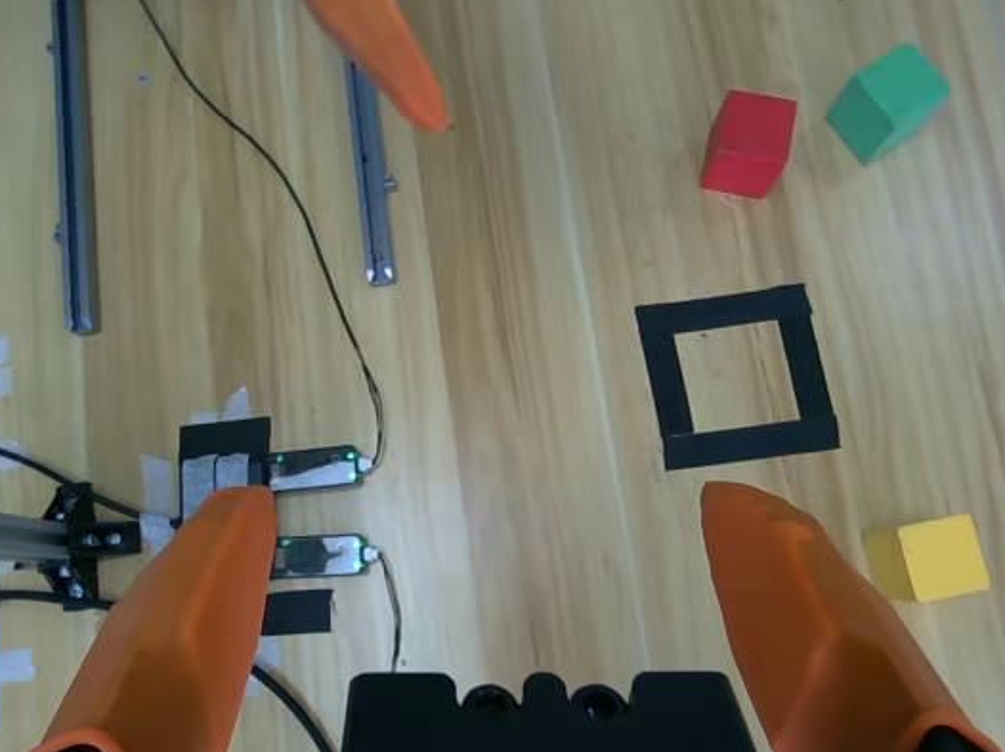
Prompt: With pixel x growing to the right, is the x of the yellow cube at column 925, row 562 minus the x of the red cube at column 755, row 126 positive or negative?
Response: positive

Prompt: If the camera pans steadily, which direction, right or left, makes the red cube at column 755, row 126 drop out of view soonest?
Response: left

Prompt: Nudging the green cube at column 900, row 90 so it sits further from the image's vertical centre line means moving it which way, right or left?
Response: right

